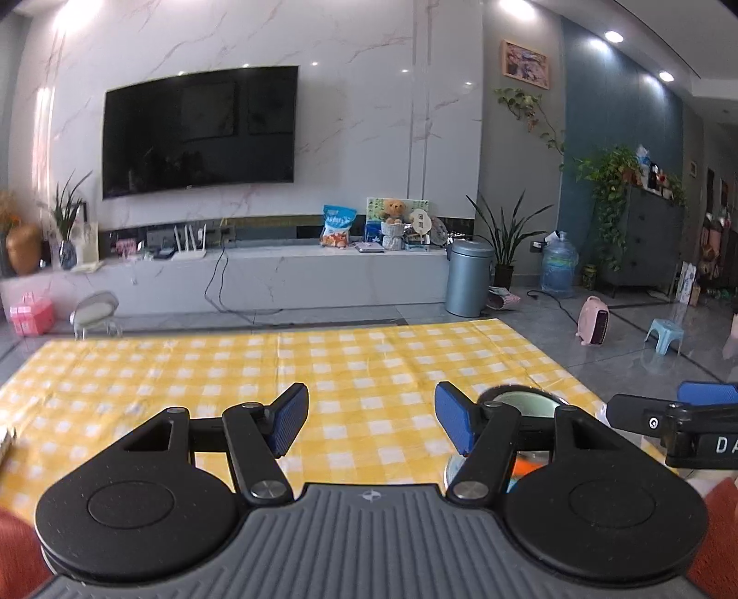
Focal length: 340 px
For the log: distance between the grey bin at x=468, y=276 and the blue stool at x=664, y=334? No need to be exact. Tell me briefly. About 1.3 m, straight-line.
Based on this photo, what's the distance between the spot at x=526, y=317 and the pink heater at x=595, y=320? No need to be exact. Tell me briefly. Around 0.5 m.
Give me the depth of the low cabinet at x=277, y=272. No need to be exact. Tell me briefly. 1.8 m, roughly.
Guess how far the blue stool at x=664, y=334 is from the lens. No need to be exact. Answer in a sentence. The depth is 1.4 m.
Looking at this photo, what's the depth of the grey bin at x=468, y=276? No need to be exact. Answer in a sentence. The grey bin at x=468, y=276 sits about 1.8 m away.
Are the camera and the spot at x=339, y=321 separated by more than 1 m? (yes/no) Yes
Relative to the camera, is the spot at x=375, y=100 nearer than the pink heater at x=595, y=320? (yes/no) No
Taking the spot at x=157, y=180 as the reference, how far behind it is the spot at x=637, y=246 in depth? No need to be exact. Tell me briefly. 0.6 m more distance.
